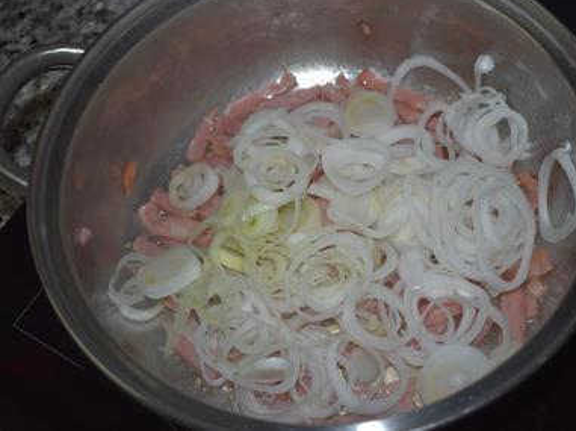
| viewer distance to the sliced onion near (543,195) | 52.4cm. |
